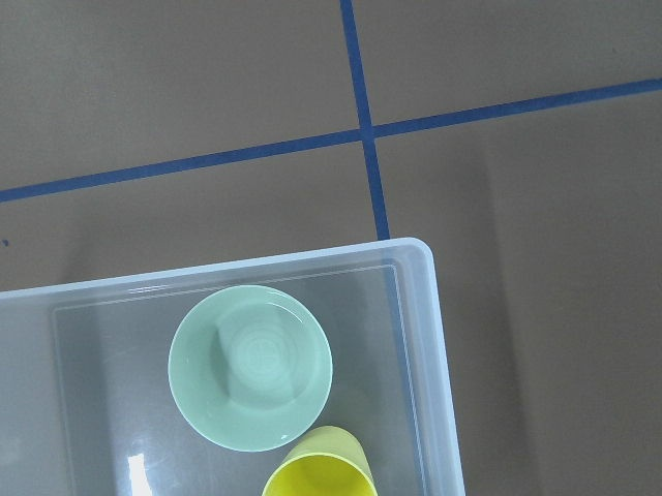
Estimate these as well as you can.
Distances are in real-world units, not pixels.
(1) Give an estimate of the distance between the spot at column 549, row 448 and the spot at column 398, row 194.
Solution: 230 mm.
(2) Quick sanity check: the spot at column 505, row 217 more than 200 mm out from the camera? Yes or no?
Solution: Yes.
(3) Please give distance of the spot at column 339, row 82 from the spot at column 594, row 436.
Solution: 343 mm.
